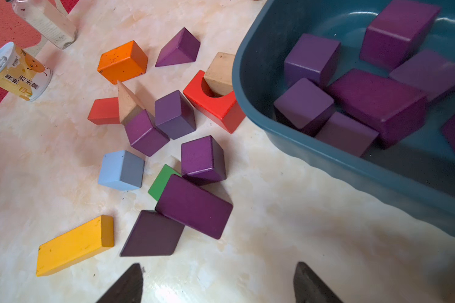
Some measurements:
Shifting the orange block at (124,61) which way, left or right in the camera view, would widen the horizontal gap between it and the purple bricks?

left

Filling the blank in 'the purple bricks is to the ___ of the orange block at (124,61)', which word makes it true, right or left?

right

Moving at the same steady speed straight from the camera, which could the gripper reach first, the purple bricks or the orange block at (124,61)?

the purple bricks

Which direction in the camera image, right or left, would you advise sending the gripper so it ends up nearer the green block at (160,180)?

left

Pulled directly away from the camera, would the orange block at (124,61) lead the way ahead of the purple bricks?

yes

Ranking the objects by how close they appear to the image's bottom edge, closest first, does the orange block at (124,61) rank above the green block at (160,180)?

no

